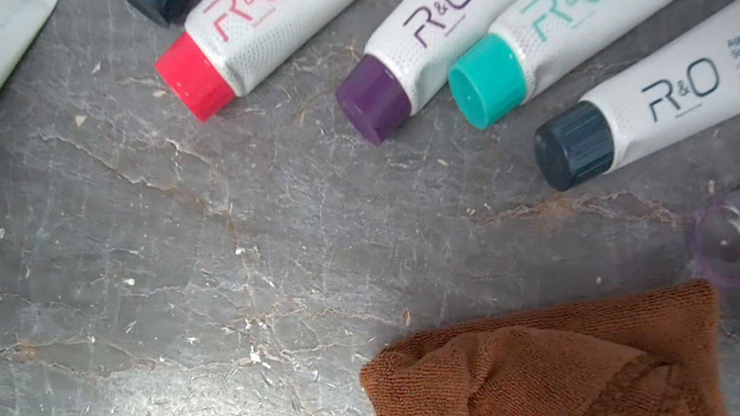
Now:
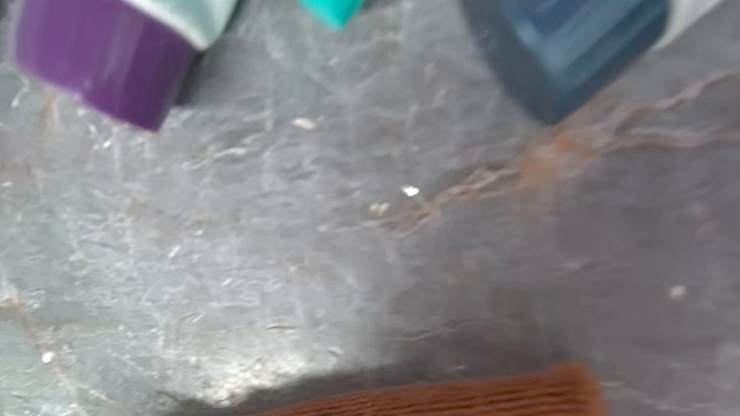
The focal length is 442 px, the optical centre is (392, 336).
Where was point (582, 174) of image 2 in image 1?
[566, 218]
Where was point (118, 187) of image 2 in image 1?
[327, 165]
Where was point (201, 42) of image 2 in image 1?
[413, 112]
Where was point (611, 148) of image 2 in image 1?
[580, 210]
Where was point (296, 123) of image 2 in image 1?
[438, 160]
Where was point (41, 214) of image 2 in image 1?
[270, 167]
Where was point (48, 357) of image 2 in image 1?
[239, 251]
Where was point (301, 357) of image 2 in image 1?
[408, 279]
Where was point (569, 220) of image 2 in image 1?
[558, 237]
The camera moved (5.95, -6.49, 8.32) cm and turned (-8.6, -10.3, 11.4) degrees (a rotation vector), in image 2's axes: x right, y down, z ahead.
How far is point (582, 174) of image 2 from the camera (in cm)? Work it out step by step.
Same point in image 1: (566, 218)
Lens distortion: small, but non-square pixels can throw off triangulation
Estimated depth ≈ 9.0 cm
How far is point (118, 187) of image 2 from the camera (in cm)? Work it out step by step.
Same point in image 1: (327, 165)
Lens distortion: small, but non-square pixels can throw off triangulation
Estimated depth ≈ 11.5 cm
